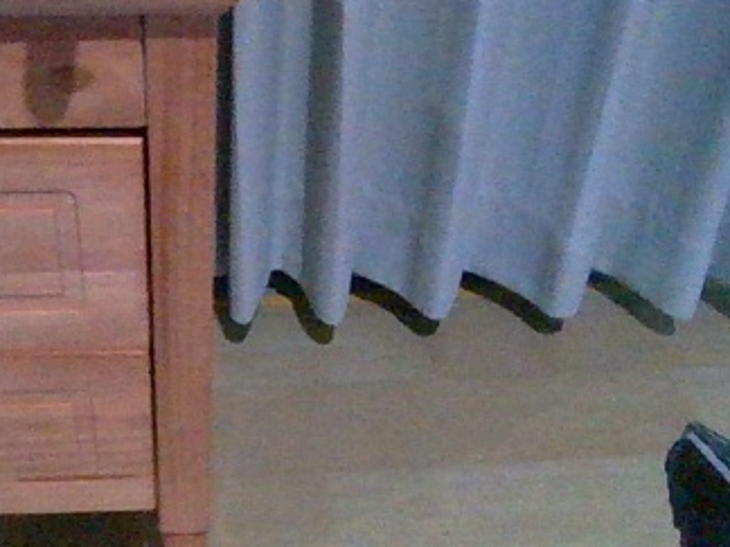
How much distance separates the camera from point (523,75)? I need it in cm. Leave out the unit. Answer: 96.1
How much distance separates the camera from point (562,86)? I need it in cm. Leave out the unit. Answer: 95.7
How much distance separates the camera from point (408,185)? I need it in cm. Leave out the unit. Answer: 98.3
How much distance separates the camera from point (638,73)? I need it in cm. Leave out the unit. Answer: 97.0
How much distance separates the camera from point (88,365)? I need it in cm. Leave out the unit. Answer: 53.4
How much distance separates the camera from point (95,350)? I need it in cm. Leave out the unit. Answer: 52.9
